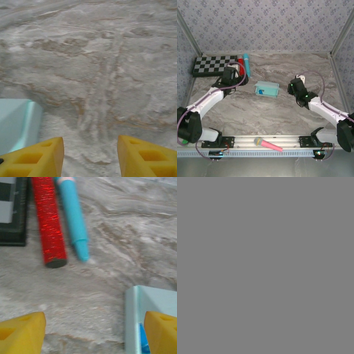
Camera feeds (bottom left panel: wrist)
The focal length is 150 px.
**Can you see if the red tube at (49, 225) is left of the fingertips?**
yes

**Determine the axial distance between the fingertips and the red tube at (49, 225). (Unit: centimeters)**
17.6 centimeters

